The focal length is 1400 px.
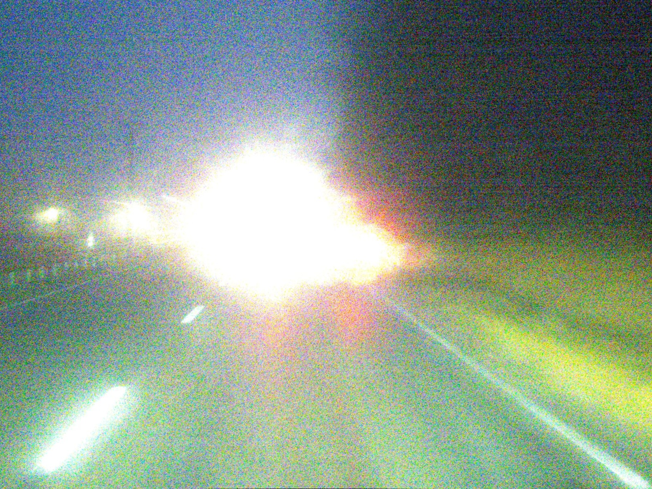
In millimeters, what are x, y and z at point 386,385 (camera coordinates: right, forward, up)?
(568, 13119, -1312)

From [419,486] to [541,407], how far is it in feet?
13.1

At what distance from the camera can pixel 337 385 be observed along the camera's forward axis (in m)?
12.8

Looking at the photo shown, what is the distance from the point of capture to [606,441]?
9.92m

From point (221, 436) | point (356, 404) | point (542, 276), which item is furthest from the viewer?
point (542, 276)

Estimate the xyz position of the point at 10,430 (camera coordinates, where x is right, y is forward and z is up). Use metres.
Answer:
(-2.26, 9.98, -1.32)

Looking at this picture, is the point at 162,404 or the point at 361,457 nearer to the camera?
the point at 361,457

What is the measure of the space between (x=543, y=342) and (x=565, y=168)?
25.3 m

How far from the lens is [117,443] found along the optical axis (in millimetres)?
9423

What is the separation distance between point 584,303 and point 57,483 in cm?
1284

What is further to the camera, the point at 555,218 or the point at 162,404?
the point at 555,218

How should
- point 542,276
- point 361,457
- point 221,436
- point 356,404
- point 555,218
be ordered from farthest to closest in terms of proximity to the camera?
point 555,218 > point 542,276 > point 356,404 > point 221,436 > point 361,457

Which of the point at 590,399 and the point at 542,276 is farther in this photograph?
the point at 542,276

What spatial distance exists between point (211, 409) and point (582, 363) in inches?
137

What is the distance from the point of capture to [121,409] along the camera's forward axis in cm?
1123

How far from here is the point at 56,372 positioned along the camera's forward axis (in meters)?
13.9

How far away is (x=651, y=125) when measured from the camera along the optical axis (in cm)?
2588

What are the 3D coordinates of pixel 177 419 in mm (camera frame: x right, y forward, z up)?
(-1138, 10679, -1335)

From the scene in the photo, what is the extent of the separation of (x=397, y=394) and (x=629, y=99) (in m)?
18.6

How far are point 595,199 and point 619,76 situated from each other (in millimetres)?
3505

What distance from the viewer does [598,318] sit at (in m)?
18.2

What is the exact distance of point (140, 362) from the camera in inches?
571

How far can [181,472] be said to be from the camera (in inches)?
331
